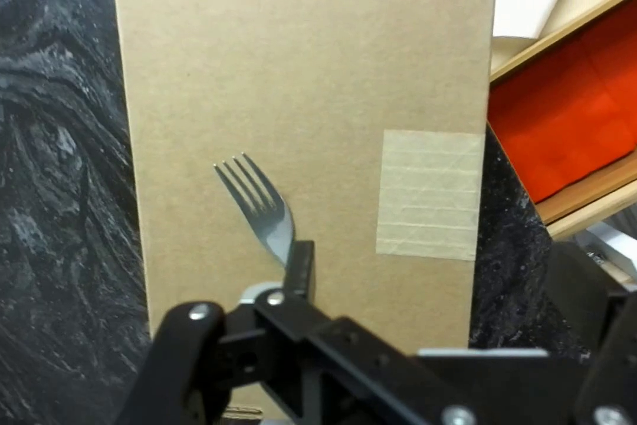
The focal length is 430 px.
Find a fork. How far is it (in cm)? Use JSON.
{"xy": [273, 226], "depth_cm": 26.4}
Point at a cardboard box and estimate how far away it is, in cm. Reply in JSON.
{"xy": [327, 89], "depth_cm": 24.5}
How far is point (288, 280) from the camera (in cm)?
12.7
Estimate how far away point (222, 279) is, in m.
0.278
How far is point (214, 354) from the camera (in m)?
0.100
